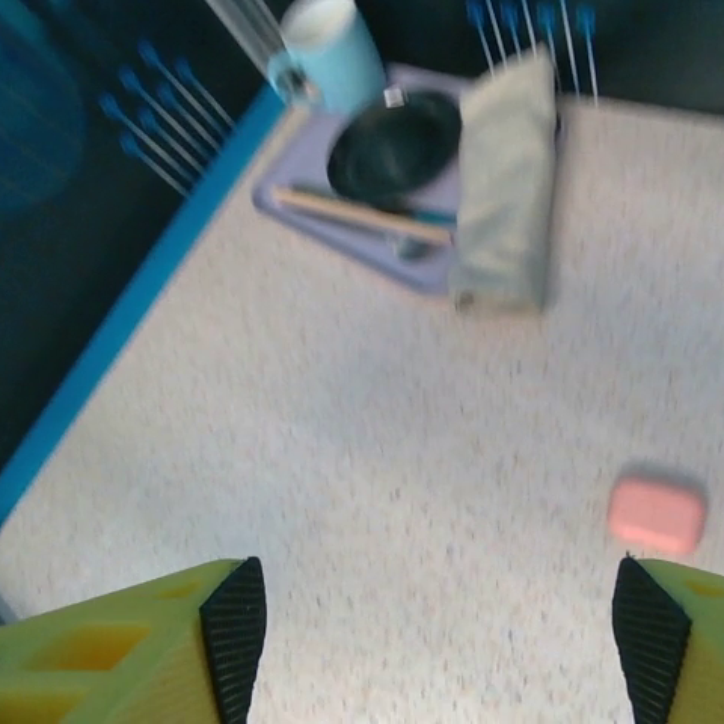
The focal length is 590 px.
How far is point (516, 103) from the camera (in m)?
0.538
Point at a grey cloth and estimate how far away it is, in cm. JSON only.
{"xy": [498, 272], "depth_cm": 47.8}
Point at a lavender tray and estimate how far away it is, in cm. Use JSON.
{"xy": [300, 165], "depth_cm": 66.7}
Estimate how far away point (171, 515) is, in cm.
55.4
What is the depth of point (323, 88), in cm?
63.3
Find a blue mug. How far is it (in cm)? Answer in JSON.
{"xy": [328, 68], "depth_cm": 60.1}
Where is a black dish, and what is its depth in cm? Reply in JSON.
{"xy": [401, 142], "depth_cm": 61.2}
